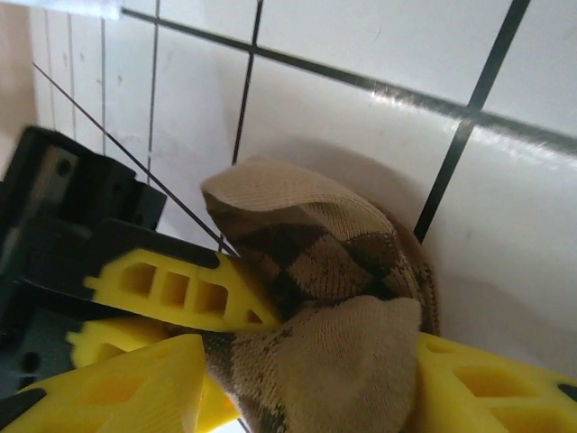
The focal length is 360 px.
- Distance of the point at 453,345 from the lens?
- ~7.8 cm
- Give me the direct distance from the point at 480,393 to the point at 482,355.
- ~0.7 cm
- So how far away from us is the point at 482,355 in this picture?
- ~7.3 cm
- Camera distance of the point at 247,354?
- ~10.3 cm
- How far does the camera sit from the point at 538,46?
- ~8.2 cm
- Give me the depth of the point at 364,398.
- ~7.2 cm
- What's the range from the camera to the point at 480,393?
- ~7.1 cm
